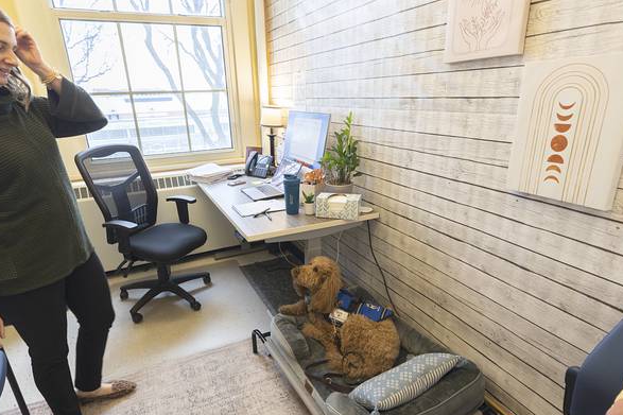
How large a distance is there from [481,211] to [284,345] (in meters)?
1.07

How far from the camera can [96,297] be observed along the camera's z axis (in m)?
1.46

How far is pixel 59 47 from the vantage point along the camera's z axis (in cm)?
265

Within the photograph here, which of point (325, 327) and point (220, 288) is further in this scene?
point (220, 288)

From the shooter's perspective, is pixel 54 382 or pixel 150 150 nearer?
pixel 54 382

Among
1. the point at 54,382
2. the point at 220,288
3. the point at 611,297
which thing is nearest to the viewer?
the point at 611,297

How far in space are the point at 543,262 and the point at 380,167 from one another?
3.12ft

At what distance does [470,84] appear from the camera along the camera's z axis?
1.47 meters

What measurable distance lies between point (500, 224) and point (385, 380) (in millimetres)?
745

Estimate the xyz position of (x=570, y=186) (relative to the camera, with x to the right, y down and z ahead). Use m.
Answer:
(0.79, -0.06, 1.15)

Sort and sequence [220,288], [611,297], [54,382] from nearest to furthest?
1. [611,297]
2. [54,382]
3. [220,288]

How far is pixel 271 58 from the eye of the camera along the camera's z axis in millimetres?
3245

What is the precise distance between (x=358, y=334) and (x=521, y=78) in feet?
4.00

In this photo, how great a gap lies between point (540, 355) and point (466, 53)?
1.14 metres

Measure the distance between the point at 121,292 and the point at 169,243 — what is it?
0.64m

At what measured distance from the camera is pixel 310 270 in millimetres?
1797

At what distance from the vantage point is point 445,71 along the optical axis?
157 cm

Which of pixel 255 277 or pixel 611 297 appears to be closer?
pixel 611 297

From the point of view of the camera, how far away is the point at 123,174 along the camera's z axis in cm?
259

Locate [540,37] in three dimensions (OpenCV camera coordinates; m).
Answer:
(0.72, -0.53, 1.23)

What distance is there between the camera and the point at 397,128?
1870 millimetres

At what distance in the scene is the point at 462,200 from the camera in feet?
5.12

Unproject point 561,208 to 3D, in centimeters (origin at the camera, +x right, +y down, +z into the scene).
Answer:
(81, 1, 122)
